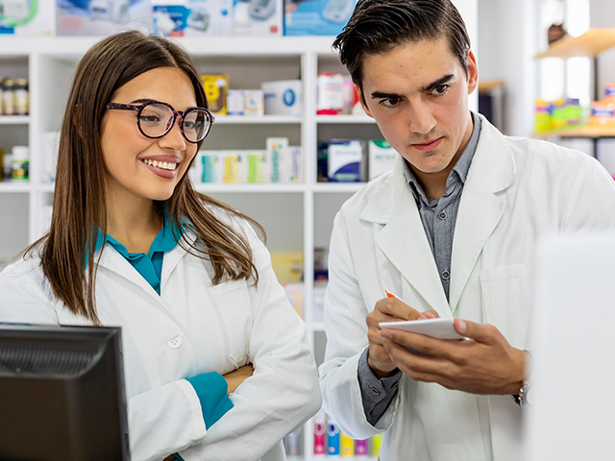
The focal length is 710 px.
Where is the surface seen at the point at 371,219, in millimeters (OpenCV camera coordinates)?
(141, -25, 1585)

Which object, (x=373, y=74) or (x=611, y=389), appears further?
(x=373, y=74)

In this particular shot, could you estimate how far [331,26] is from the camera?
3.28 metres

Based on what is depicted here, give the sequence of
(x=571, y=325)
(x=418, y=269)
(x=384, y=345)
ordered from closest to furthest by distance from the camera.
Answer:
(x=571, y=325)
(x=384, y=345)
(x=418, y=269)

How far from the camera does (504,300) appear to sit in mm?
1421

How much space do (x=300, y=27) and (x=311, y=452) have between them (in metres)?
1.98

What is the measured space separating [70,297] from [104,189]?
243 mm

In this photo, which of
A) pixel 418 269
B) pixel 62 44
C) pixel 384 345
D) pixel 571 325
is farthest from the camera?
pixel 62 44

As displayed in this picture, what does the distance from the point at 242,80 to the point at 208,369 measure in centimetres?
244

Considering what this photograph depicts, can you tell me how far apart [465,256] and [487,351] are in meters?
0.29

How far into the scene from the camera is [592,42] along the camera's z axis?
15.1ft

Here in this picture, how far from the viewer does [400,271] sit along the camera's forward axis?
4.92 ft

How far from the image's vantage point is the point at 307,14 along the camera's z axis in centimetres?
327

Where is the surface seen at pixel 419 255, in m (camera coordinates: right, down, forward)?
(0.23, 0.05, 1.49)

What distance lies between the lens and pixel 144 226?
1566 millimetres

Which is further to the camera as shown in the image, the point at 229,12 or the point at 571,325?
the point at 229,12

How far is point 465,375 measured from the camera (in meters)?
1.21

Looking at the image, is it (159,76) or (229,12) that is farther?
(229,12)

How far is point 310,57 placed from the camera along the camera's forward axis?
3.23 m

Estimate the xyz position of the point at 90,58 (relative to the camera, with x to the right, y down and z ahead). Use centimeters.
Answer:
(-45, -36, 143)

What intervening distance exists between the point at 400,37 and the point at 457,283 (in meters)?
0.50

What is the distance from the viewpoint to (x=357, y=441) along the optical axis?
131 inches

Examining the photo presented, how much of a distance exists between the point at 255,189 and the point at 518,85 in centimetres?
364
